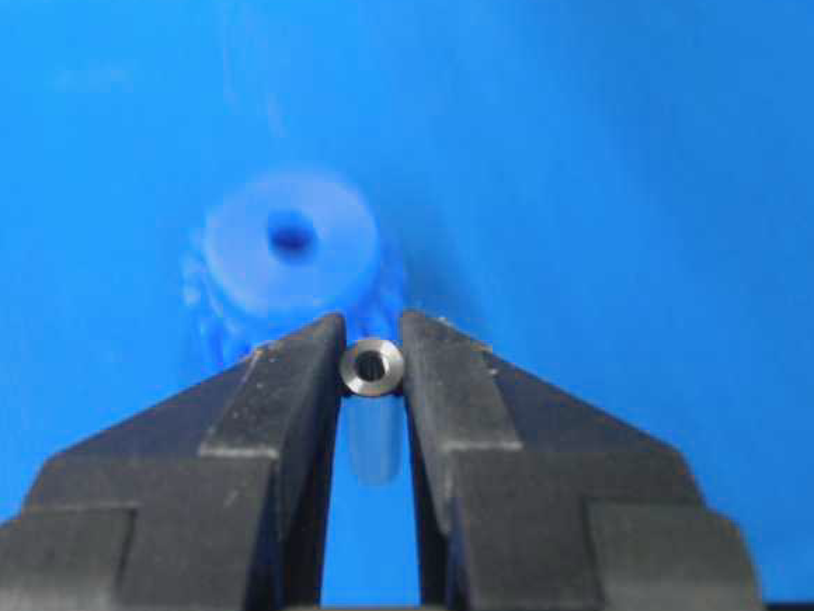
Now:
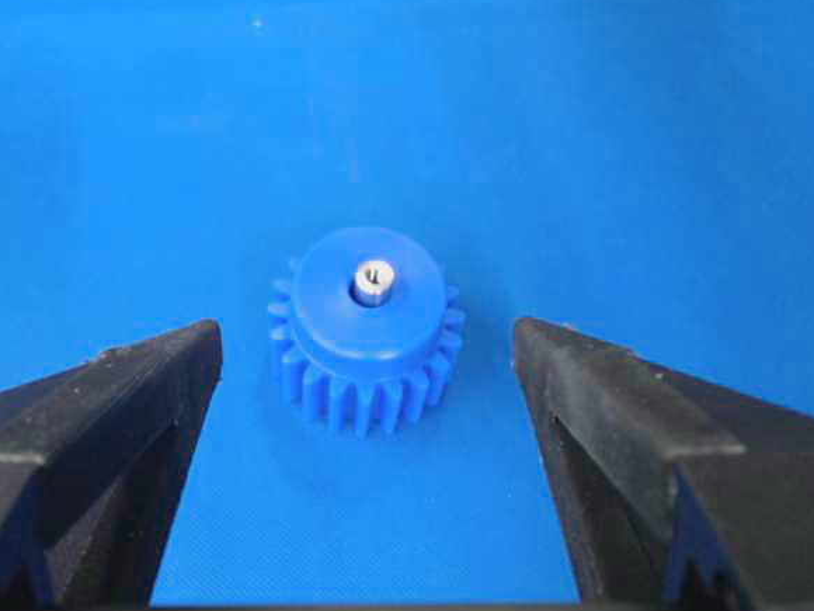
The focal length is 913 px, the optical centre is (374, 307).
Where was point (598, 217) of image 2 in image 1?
[544, 164]
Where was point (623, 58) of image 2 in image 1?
[563, 2]
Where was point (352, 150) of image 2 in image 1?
[277, 107]
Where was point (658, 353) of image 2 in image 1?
[614, 303]
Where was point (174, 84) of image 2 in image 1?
[81, 46]
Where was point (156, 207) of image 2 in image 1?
[62, 174]
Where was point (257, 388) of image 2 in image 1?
[178, 361]
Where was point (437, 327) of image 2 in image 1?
[368, 279]
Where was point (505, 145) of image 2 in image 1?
[442, 95]
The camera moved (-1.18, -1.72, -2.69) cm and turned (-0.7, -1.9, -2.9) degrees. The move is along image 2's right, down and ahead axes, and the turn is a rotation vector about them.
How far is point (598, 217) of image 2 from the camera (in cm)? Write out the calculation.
Same point in image 1: (544, 164)
Lens distortion: small
With the camera's turn undone = (544, 164) rotated by (0.7, 1.9, 2.9) degrees = (583, 161)
Disparity in y = 161 - 217 = -56 px
Pixels from centre = 161 - 307 = -146 px
Depth = (focal length × move down - pixels from centre × move ahead) / disparity = (913 × (-1.72) - (-146) × (-2.69)) / (-56) = (-1570.36 - 392.74) / (-56) = -1963.1 / (-56) = 35.1 cm
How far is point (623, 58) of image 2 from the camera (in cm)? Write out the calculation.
Same point in image 1: (563, 2)
Lens distortion: small
With the camera's turn undone = (563, 2) rotated by (0.7, 1.9, 2.9) degrees = (611, -2)
Disparity in y = -2 - 58 = -60 px
Pixels from centre = -2 - 307 = -309 px
Depth = (focal length × move down - pixels from centre × move ahead) / disparity = (913 × (-1.72) - (-309) × (-2.69)) / (-60) = (-1570.36 - 831.21) / (-60) = -2401.57 / (-60) = 40.0 cm
